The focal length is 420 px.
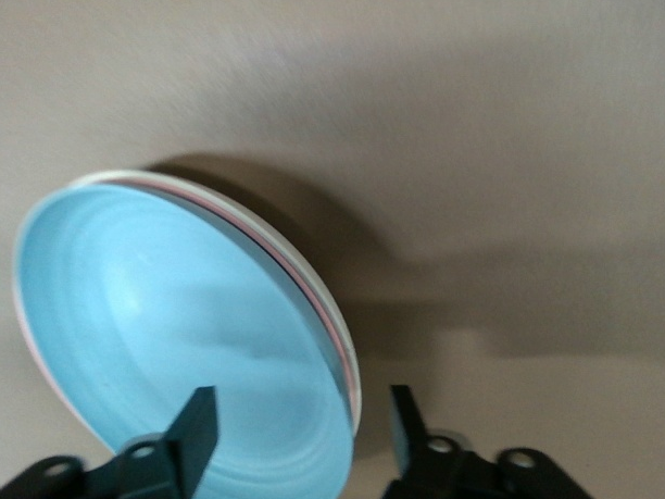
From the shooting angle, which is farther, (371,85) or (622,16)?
(371,85)

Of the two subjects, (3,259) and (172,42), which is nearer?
(172,42)

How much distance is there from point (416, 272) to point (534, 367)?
6.5 cm

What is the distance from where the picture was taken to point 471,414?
7.97 inches

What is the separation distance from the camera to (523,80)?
0.134 metres

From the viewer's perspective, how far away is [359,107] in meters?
0.156

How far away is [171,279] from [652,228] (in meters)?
0.189

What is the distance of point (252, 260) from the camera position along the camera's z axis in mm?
148

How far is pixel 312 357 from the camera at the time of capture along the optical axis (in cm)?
17.9

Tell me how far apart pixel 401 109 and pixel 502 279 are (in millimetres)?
77

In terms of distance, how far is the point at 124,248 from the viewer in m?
0.190

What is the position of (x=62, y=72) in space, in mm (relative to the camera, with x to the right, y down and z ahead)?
(-125, -82, 193)

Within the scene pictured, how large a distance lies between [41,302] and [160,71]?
0.399 ft

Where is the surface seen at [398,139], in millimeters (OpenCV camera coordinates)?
(25, -41, 157)

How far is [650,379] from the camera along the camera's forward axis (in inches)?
6.44

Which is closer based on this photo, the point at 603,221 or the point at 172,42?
the point at 603,221

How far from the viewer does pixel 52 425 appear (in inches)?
11.26
